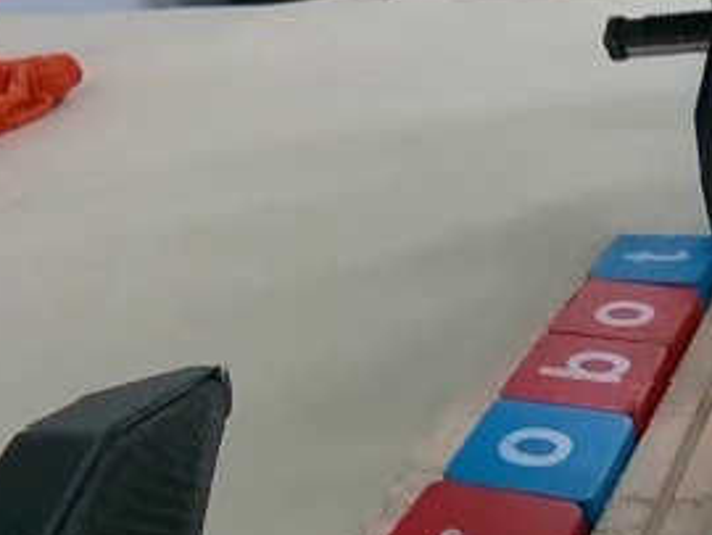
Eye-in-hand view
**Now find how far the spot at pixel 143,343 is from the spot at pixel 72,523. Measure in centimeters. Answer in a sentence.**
Measured in 3D, the distance from the spot at pixel 72,523 to the spot at pixel 143,343 is 22.2 cm.

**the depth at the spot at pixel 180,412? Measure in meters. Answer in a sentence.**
From the viewpoint of this photo, the spot at pixel 180,412 is 0.091 m away.

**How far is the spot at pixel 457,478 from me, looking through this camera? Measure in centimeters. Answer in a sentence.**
The z-distance from the camera to the spot at pixel 457,478 is 18.9 cm.

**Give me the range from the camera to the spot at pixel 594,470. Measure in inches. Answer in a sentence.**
The distance from the camera to the spot at pixel 594,470 is 7.3 in.

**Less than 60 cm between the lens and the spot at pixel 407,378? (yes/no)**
yes

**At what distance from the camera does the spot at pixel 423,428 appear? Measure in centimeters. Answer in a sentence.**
The spot at pixel 423,428 lies at roughly 22.8 cm from the camera.

